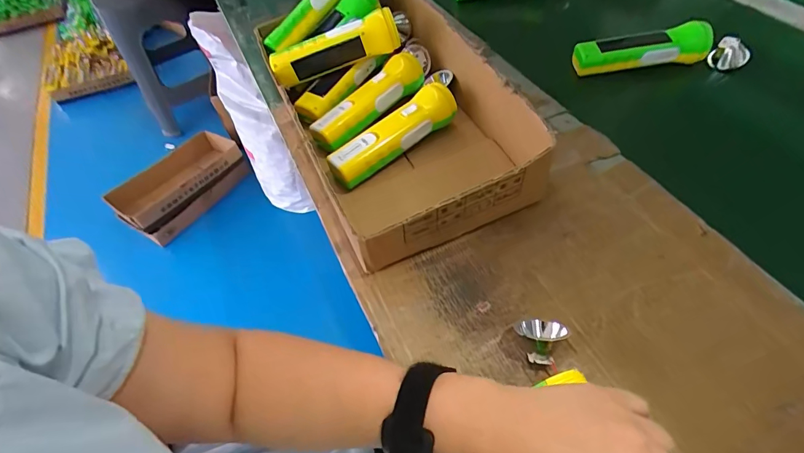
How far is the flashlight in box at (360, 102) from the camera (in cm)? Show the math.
Edges: (319, 145), (419, 61)
Physical size ~ 16.6 cm
Apparent size = sqrt((419 - 319)**2 + (145 - 61)**2) = 131 px
Focal length ~ 410 px
Distance = focal length * physical size / apparent size = 410 * 16.6 / 131 = 52.0 cm
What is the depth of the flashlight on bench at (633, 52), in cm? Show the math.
Edges: (572, 65), (713, 36)
Physical size ~ 19.6 cm
Apparent size = sqrt((713 - 572)**2 + (65 - 36)**2) = 144 px
Distance = focal length * physical size / apparent size = 410 * 19.6 / 144 = 55.8 cm
